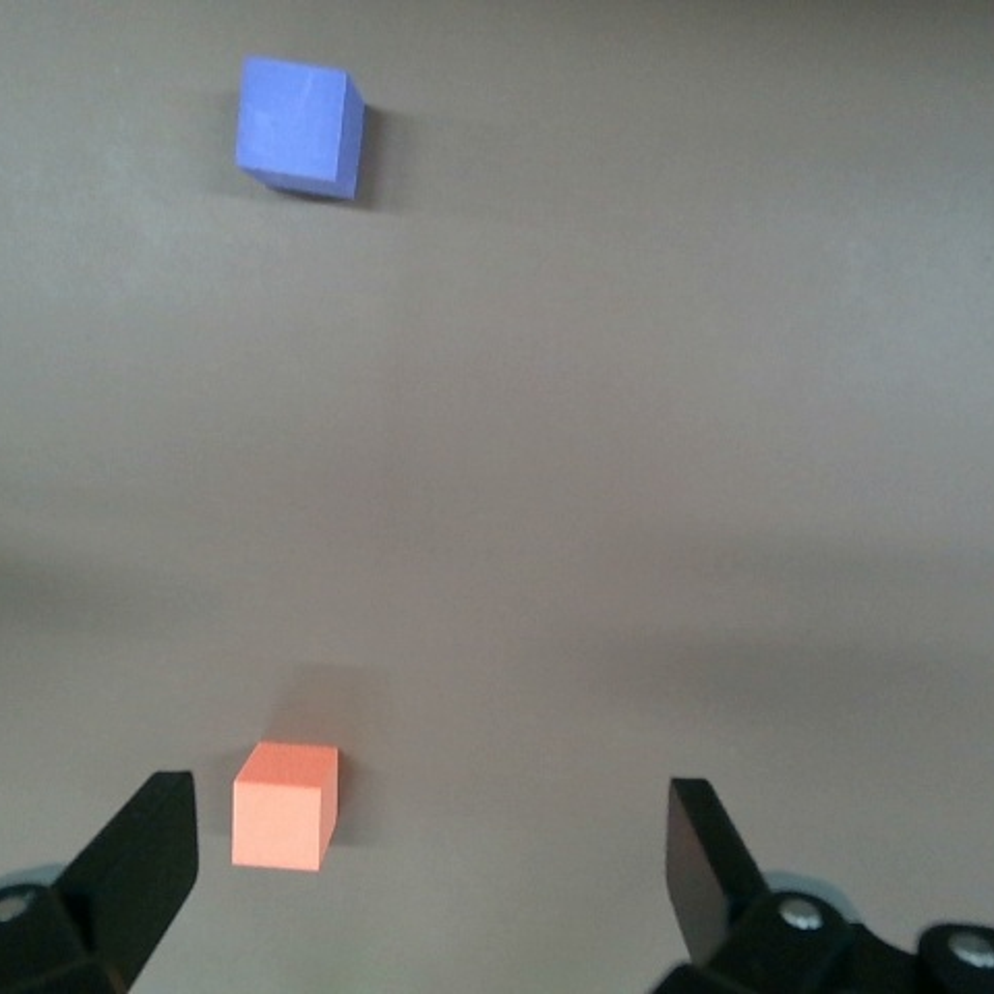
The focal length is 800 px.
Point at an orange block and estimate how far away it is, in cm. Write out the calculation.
Pixel: (286, 785)
Edges: (280, 866), (289, 744)
Size in pixels = sqrt((289 - 280)^2 + (866 - 744)^2) = 122 px
Physical size ≈ 8.2 cm
Depth = focal length * physical size / size in pixels = 800 * 8.2 / 122 = 53.8 cm
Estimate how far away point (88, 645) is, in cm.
58.2
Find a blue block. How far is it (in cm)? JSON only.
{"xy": [301, 112], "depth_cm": 45.4}
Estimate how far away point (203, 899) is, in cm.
62.1
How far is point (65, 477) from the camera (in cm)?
55.8
